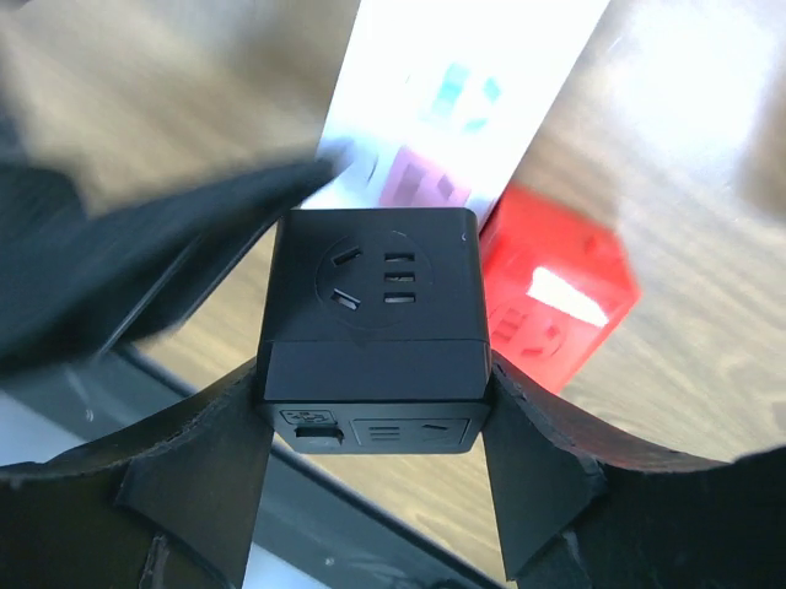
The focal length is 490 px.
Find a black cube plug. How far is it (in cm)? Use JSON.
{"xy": [375, 356], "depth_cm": 12.1}
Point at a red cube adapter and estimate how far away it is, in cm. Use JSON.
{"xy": [560, 285], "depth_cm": 18.1}
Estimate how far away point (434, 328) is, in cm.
12.3
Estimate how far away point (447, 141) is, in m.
0.192
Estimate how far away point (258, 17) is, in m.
0.212
